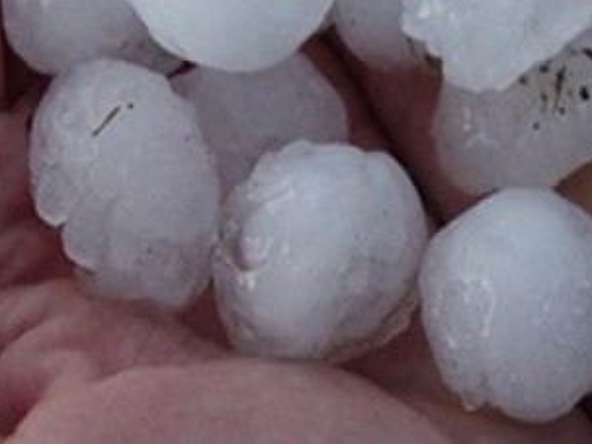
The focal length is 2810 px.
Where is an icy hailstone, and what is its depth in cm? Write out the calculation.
Pixel: (126, 182)
Edge pixels: (81, 65), (176, 308)
Apparent size = √((176 - 81)² + (308 - 65)²) = 261 px
Real size ≈ 3.1 cm
Distance = focal length · real size / apparent size = 2810 · 3.1 / 261 = 33.4 cm
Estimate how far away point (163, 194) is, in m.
0.33
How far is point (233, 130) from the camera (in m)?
0.35
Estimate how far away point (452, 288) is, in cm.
32.7
